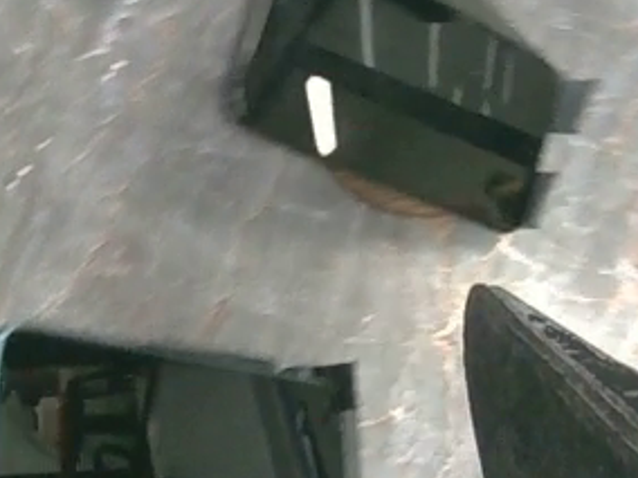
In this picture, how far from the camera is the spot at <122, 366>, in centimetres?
25.1

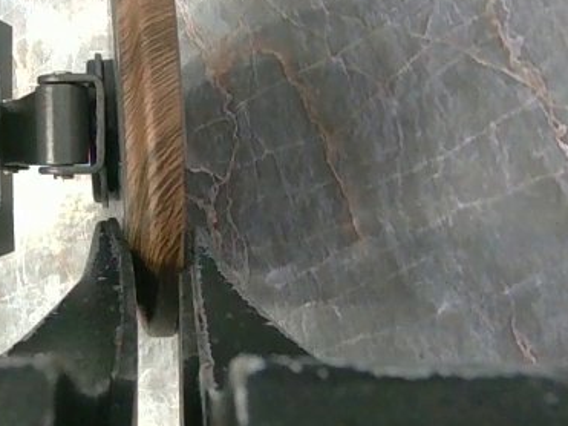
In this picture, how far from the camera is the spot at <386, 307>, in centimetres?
16.0

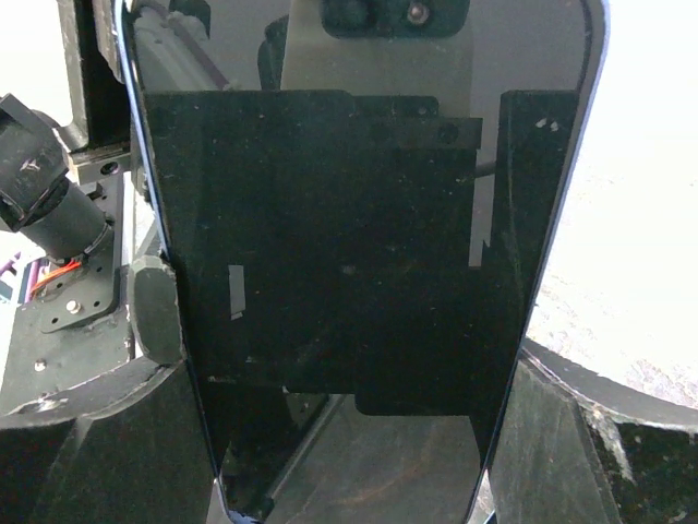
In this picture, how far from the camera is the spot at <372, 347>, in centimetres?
10.1

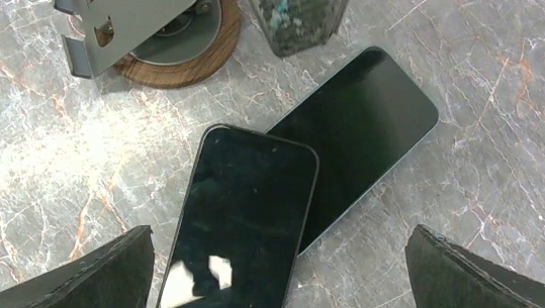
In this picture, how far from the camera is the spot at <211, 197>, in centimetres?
25.5

